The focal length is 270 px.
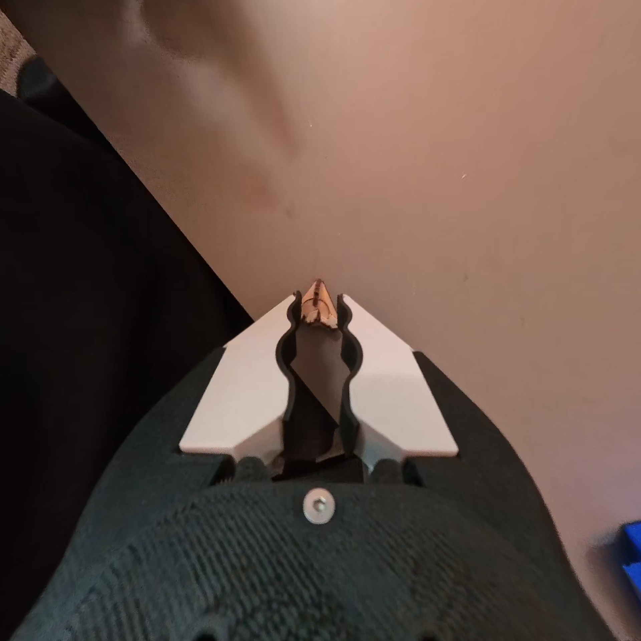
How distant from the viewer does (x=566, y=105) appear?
121 millimetres

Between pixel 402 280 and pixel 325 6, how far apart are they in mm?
130

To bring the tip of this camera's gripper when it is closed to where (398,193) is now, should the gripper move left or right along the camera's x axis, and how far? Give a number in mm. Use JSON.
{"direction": "right", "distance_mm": 42}

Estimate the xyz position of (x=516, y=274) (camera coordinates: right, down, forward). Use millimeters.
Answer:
(110, -26, 152)

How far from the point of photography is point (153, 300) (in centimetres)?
16.9

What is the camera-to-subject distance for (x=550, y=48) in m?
0.11

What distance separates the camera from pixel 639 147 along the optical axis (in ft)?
0.40

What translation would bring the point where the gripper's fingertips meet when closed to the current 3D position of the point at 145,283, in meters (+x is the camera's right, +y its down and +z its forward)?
(-0.108, -0.008, 0.013)

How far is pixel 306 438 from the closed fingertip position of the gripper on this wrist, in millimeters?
194

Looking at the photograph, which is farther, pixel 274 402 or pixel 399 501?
pixel 274 402

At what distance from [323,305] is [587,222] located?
0.471 ft

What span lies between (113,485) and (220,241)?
13.8cm

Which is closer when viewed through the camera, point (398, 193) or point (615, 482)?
point (398, 193)

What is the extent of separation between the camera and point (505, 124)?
0.13 metres

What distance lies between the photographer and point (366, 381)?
0.267ft

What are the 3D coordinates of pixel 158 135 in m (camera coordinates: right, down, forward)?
(-0.088, -0.100, 0.146)

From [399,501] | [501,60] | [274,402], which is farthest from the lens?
[501,60]

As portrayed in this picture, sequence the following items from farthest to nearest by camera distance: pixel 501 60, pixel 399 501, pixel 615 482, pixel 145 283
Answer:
pixel 615 482
pixel 145 283
pixel 501 60
pixel 399 501

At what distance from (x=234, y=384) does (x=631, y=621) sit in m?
0.47

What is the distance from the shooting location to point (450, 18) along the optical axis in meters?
0.11

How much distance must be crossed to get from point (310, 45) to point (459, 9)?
0.06 metres

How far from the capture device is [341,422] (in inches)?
3.06

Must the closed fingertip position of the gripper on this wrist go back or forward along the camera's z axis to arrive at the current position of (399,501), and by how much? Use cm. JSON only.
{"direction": "back", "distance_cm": 10.2}

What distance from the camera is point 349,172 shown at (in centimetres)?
14.2

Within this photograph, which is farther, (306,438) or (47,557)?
(306,438)

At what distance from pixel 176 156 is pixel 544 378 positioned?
26.1 cm

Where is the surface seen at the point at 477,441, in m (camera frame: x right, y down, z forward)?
(0.038, 0.029, 0.065)
